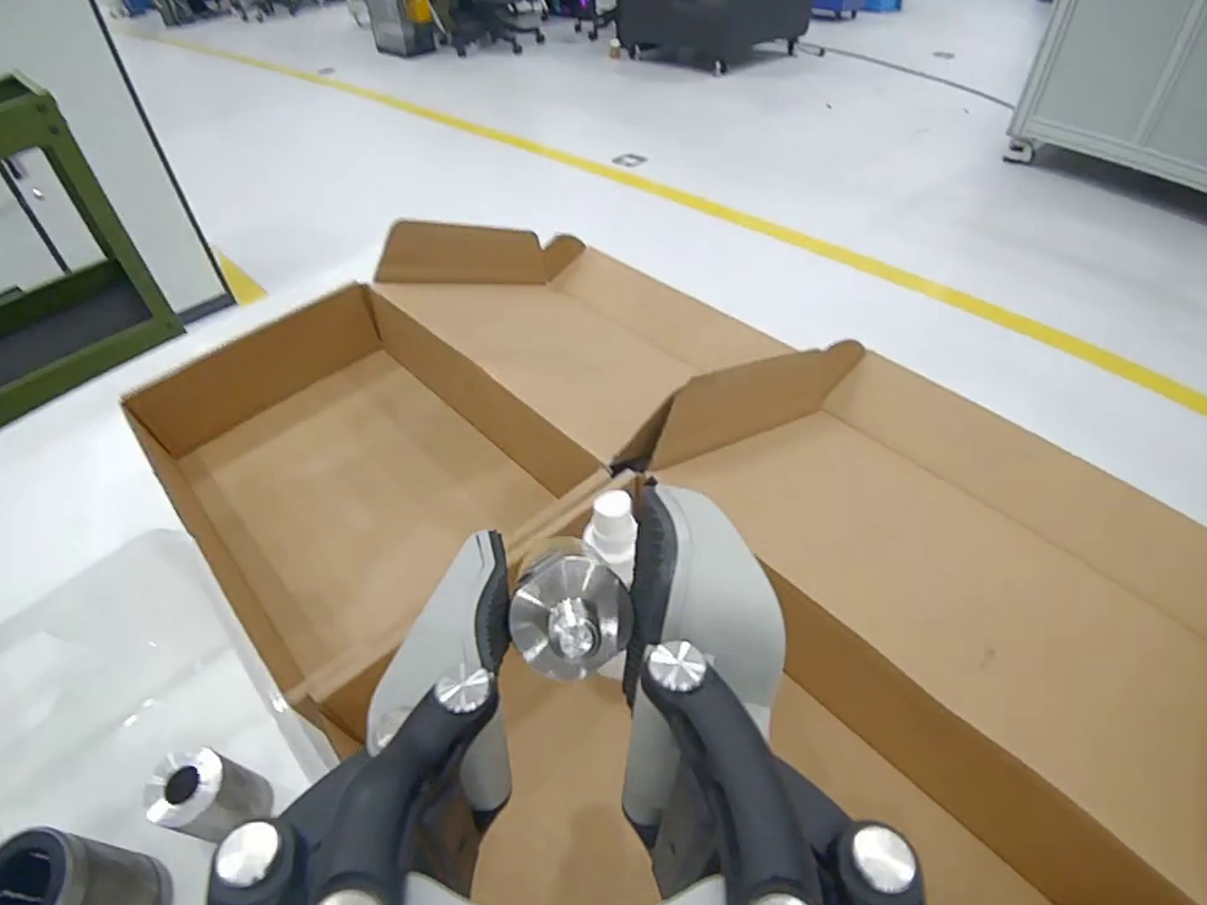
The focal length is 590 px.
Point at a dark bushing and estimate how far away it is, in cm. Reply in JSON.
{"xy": [70, 904], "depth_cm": 23.3}
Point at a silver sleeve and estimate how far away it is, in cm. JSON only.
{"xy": [200, 788], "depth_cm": 27.3}
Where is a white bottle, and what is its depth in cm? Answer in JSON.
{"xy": [614, 522], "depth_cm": 23.5}
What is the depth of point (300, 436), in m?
0.48
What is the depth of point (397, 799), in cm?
7.3
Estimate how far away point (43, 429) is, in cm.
52.7
